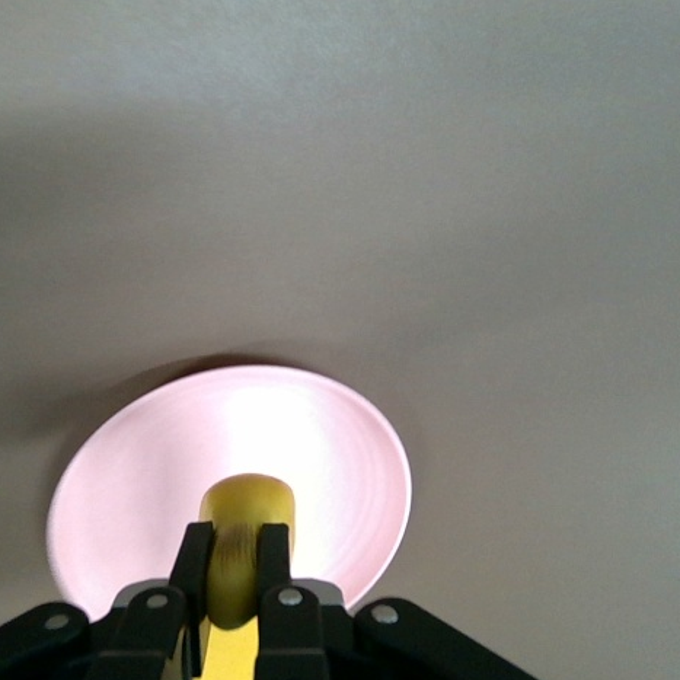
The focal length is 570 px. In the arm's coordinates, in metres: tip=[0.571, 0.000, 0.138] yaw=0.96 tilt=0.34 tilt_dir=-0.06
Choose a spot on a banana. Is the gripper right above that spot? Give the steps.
Banana: pixel (246, 501)
Where the gripper would land: (237, 555)
Offset right in the picture ≈ 0.005 m
Offset up in the picture ≈ 0.011 m
Picture right, in the arm's axes = (cos(yaw), sin(yaw)) = (cos(0.96), sin(0.96)) = (0.574, 0.819)
Picture up, in the arm's axes = (-sin(yaw), cos(yaw)) = (-0.819, 0.574)
Move = offset right × picture right + offset up × picture up = 0.005 × (0.574, 0.819) + 0.011 × (-0.819, 0.574) = (-0.006, 0.010) m
Target = tip + move = (0.571, 0.000) + (-0.006, 0.010) = (0.565, 0.010) m
Length of the move = √((-0.006)² + 0.010²) = 0.012 m
Lined up (within 0.02 m)? 0.012 < 0.02, so yes
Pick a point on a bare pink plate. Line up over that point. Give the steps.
Bare pink plate: pixel (289, 424)
Where the gripper would land: (237, 555)
Offset right in the picture ≈ 0.046 m
Offset up in the picture ≈ -0.039 m, after correcting for the viewing angle (in raw pixels, the point is above the landing spot)
Picture right, in the arm's axes = (cos(yaw), sin(yaw)) = (cos(0.96), sin(0.96)) = (0.574, 0.819)
Picture up, in the arm's axes = (-sin(yaw), cos(yaw)) = (-0.819, 0.574)
Move = offset right × picture right + offset up × picture up = 0.046 × (0.574, 0.819) + (-0.039) × (-0.819, 0.574) = (0.058, 0.015) m
Target = tip + move = (0.571, 0.000) + (0.058, 0.015) = (0.629, 0.015) m
Length of the move = √(0.058² + 0.015²) = 0.060 m
Lined up to begin with (within 0.02 m)? 0.060 ≥ 0.02, so no
